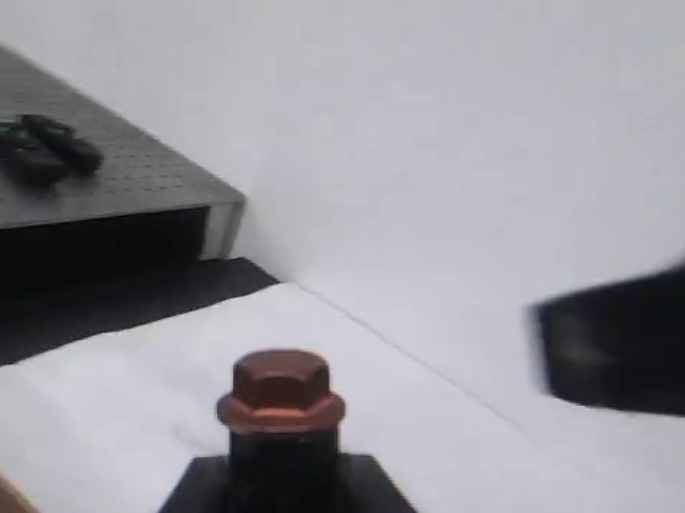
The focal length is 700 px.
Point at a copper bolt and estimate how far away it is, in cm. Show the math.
Pixel: (281, 393)
Edges: (232, 392), (332, 392)
Span in the image = 332 - 232 = 100 px
True span ≈ 1.5 cm
Depth = focal length * true span / span in the image = 700 * 1.5 / 100 = 10.5 cm
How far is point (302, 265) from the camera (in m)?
0.741
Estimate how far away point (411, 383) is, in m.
0.666
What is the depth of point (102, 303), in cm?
60.9
